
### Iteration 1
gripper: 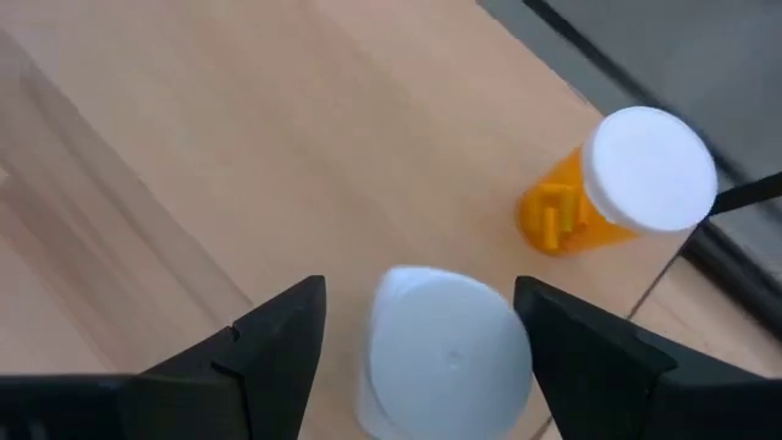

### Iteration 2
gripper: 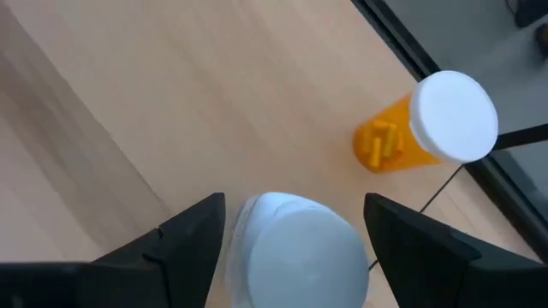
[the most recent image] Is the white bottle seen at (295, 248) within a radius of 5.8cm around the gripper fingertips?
yes
